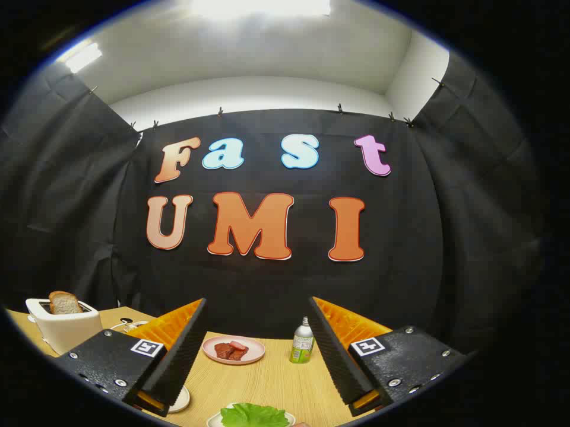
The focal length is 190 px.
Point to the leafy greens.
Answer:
(254, 415)

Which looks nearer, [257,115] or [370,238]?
[370,238]

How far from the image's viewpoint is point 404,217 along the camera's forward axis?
80.2cm

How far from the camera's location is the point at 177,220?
0.87 m

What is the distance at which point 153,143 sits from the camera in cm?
110.6

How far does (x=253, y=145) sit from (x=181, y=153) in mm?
466

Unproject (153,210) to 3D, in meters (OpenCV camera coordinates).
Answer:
(-0.725, -0.025, 0.907)

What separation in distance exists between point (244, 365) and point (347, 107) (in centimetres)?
164.2

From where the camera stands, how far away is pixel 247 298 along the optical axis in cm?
72.2

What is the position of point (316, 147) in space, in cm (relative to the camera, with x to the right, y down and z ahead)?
(17.3, -39.4, 95.7)

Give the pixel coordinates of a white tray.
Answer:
[215, 420]

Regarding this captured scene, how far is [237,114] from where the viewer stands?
111.7 centimetres

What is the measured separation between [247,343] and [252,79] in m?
2.37

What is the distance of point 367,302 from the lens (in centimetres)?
69.1

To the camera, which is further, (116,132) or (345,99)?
(345,99)

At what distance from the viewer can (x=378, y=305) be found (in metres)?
0.68

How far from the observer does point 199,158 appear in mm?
1000

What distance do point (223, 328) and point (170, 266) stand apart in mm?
428

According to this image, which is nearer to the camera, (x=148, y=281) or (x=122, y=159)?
(x=148, y=281)
